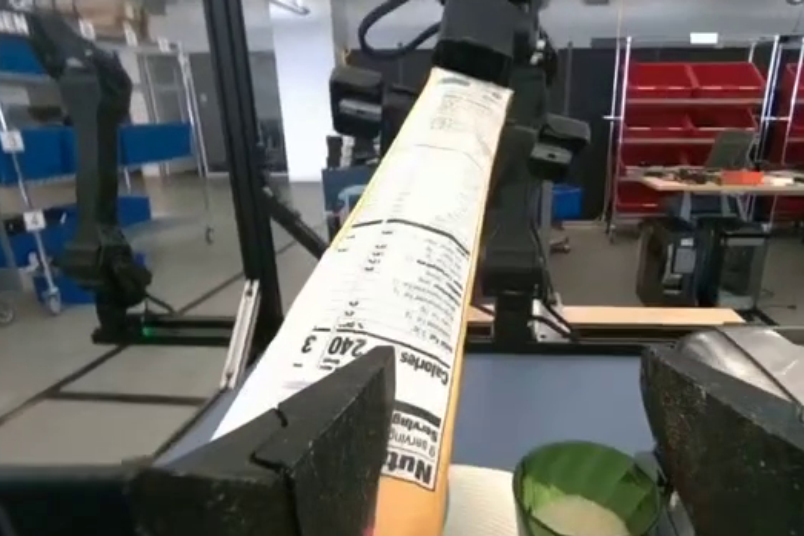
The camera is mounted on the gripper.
**Relative move from jaws to the small yellow-green cup?**
2.6 inches right, 7.3 inches down, 7.0 inches forward

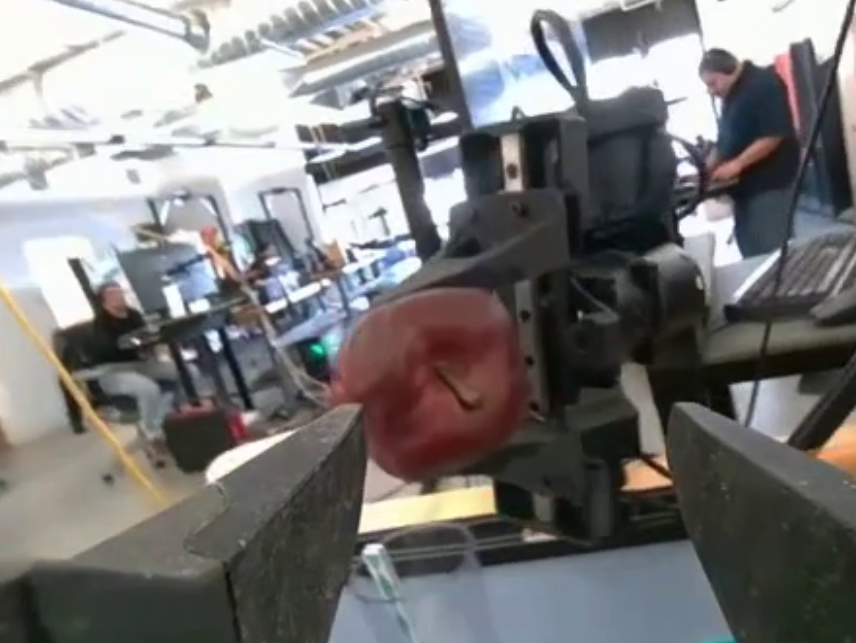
**Relative move from jaws to the cup at [443, 609]?**
1.0 inches left, 9.5 inches down, 8.4 inches forward

